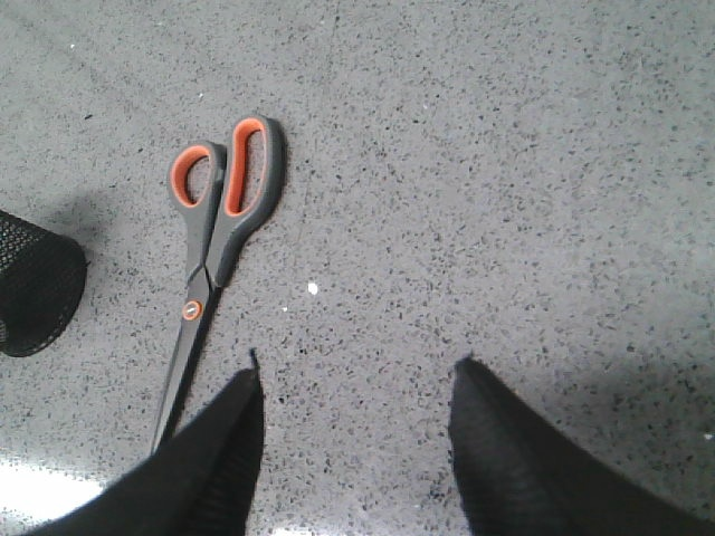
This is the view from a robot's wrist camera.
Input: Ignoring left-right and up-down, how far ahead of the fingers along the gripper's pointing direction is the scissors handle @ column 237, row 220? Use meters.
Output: approx. 0.190 meters
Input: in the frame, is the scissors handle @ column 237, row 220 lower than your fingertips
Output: no
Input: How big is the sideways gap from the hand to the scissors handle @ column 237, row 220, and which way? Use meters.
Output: left by 0.066 meters
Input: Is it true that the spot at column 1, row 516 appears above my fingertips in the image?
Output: no
